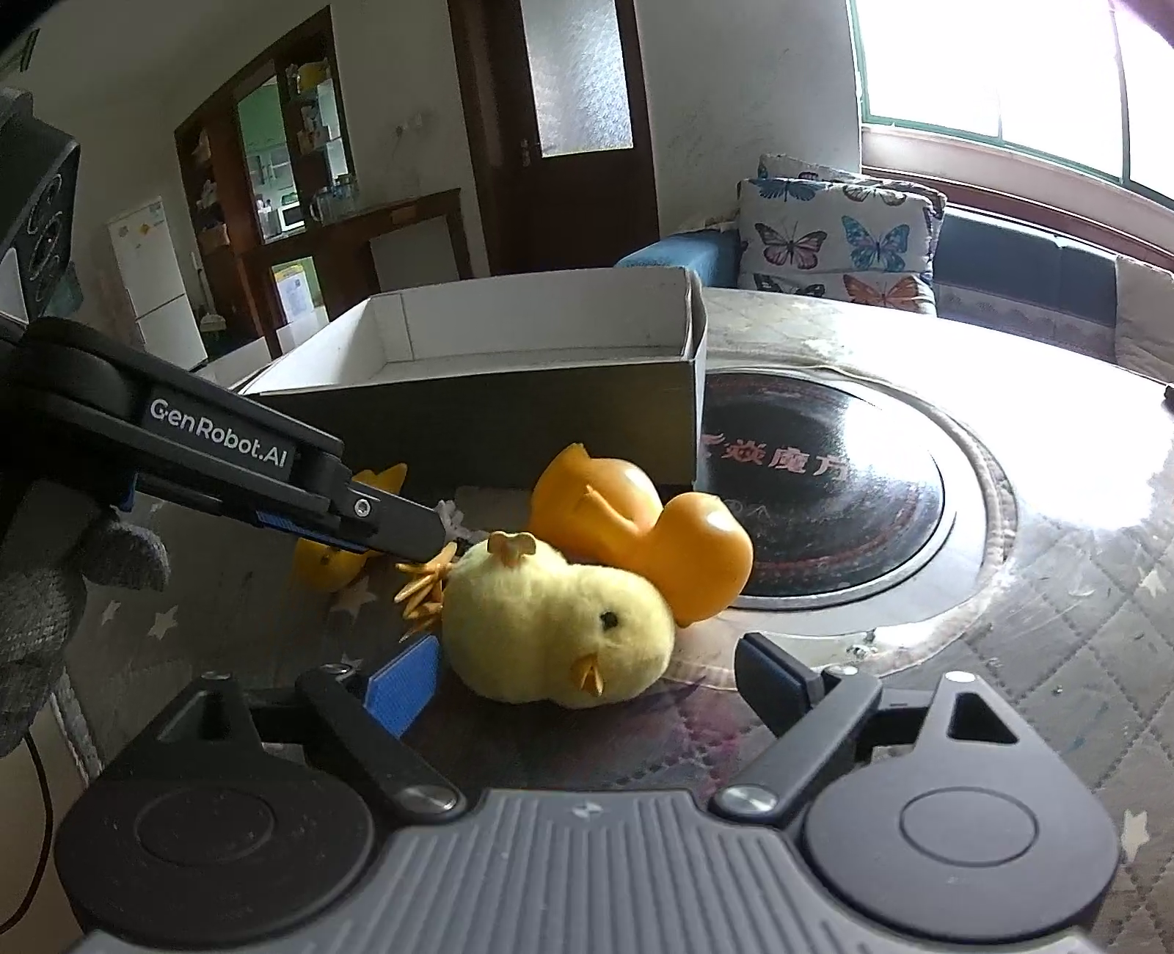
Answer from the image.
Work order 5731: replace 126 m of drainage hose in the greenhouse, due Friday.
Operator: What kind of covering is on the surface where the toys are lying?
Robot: They are lying on a grey quilted cover with a star pattern.
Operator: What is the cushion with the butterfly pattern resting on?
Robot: The butterfly cushion is resting on a blue sofa.
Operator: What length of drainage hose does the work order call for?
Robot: 126 m
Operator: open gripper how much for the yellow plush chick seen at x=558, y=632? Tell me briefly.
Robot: 50mm, roughly.
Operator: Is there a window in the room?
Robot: Yes, there is a bright window in the room.
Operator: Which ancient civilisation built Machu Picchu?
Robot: The Inca
